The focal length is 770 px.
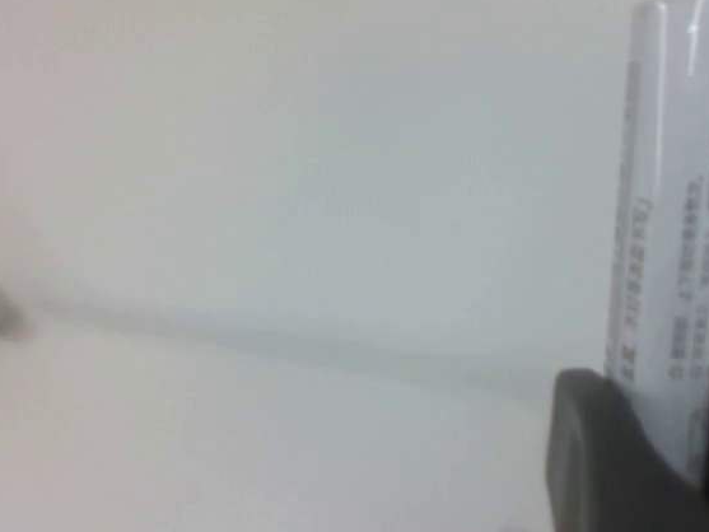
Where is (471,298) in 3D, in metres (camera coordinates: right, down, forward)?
(0.090, 0.025, 0.592)

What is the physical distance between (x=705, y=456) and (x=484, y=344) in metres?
0.510

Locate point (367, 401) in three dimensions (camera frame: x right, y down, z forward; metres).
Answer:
(0.011, 0.117, 0.658)

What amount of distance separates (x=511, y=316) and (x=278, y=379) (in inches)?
9.63

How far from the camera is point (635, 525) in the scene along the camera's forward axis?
73 millimetres

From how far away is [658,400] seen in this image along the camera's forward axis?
127 millimetres

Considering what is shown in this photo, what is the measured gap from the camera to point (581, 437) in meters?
0.103

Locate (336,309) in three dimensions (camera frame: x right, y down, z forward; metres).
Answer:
(-0.015, 0.038, 0.663)

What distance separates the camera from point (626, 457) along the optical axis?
87mm

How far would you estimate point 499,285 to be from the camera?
57.3 centimetres

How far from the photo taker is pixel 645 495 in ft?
0.257

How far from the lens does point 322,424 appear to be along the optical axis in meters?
0.644

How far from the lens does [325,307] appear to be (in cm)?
66.7

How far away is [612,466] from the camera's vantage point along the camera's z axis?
0.280 feet
